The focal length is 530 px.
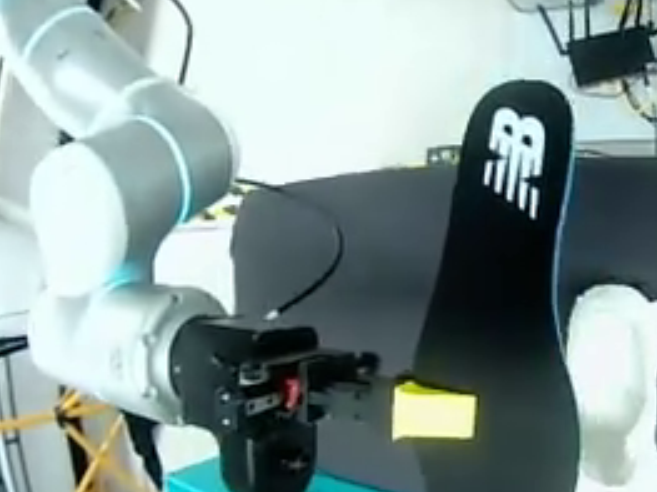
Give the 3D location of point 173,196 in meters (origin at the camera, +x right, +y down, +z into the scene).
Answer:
(-0.118, -0.040, 0.386)

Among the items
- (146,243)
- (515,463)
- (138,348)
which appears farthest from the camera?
(146,243)

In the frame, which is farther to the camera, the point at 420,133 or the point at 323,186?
the point at 420,133

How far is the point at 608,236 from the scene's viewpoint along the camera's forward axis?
0.47 meters

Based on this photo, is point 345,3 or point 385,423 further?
point 345,3

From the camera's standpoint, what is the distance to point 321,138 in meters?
1.74

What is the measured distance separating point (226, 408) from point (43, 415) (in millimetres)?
2495

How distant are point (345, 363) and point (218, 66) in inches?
81.70

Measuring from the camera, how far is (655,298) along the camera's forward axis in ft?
1.44

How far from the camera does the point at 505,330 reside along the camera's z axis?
23.6cm

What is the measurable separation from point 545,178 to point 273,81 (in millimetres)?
1802

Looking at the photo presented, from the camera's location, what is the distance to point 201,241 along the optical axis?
223.7 cm

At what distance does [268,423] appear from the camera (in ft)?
0.86

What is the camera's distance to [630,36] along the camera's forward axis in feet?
3.27

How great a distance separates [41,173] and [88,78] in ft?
0.33

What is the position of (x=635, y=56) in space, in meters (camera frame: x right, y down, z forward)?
(0.654, -0.461, 0.991)

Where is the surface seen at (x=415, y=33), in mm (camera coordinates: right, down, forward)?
(235, -660, 1520)

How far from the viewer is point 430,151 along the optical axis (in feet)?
4.77

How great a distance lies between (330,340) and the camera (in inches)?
27.23

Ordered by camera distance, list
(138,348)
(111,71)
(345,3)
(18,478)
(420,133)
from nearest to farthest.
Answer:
(138,348) → (111,71) → (420,133) → (345,3) → (18,478)

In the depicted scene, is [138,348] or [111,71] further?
[111,71]

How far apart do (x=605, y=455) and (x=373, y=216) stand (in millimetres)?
398

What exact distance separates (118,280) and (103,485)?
2.73m
